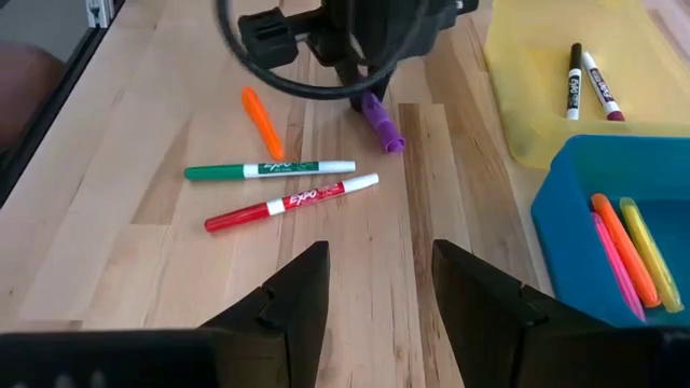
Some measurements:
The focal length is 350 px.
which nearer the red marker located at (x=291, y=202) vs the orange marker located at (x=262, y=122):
The red marker.
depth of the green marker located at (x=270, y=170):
11.1 inches.
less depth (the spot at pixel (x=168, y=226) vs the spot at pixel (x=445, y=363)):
The spot at pixel (x=445, y=363).
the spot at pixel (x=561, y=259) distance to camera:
9.2 inches.
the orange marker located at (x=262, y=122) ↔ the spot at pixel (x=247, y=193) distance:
2.8 inches.
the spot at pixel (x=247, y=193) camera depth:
11.1 inches.
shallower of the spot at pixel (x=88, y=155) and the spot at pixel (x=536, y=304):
The spot at pixel (x=536, y=304).
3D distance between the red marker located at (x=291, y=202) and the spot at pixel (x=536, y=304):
8.6 inches.
